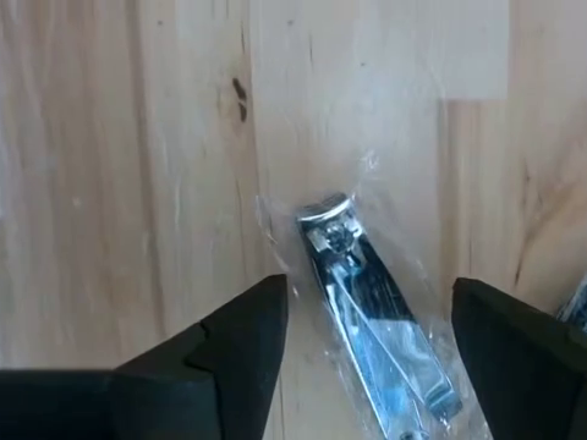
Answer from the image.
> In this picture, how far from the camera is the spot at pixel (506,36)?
102 mm.
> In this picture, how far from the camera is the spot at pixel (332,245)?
105 mm.
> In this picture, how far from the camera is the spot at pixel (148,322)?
107 mm.
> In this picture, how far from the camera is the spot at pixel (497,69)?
103 mm.
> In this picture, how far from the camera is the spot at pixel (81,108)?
100 mm.
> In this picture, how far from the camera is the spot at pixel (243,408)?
73 mm.
